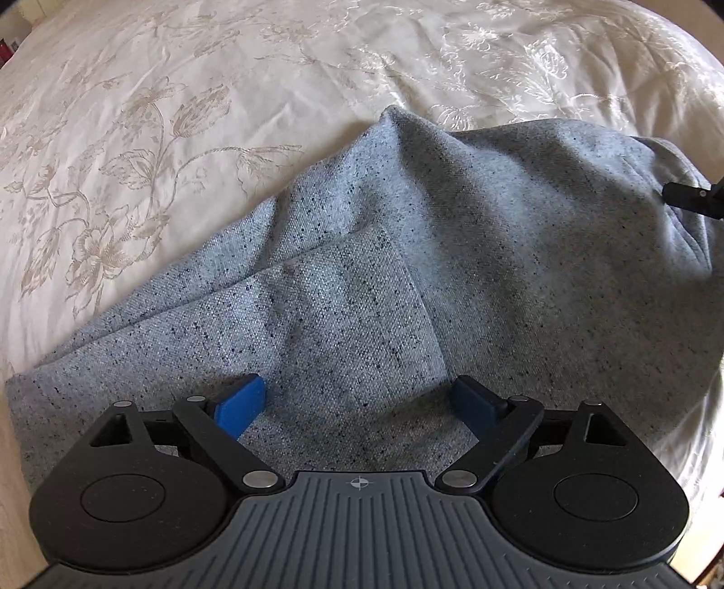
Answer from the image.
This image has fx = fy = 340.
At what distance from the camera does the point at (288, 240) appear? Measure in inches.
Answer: Maybe 6.0 inches.
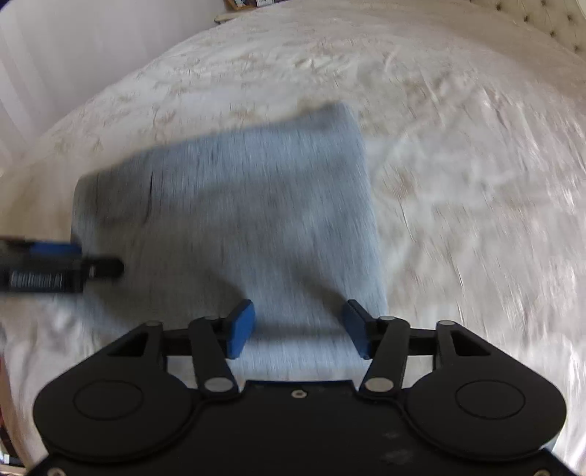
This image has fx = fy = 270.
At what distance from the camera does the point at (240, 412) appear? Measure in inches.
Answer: Maybe 1.9 inches.
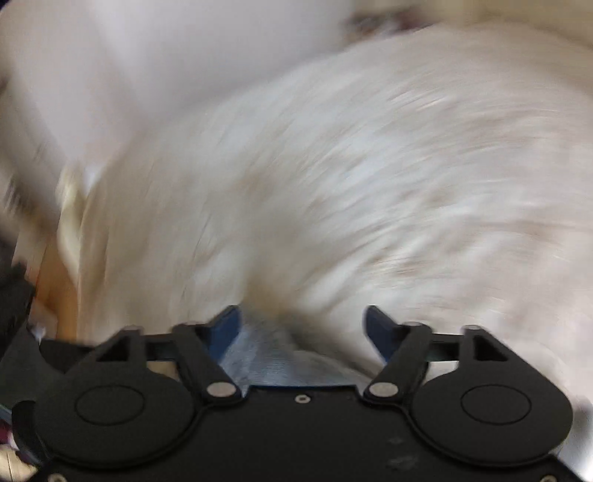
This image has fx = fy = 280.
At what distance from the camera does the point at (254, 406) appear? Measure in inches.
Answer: Maybe 2.2 inches.
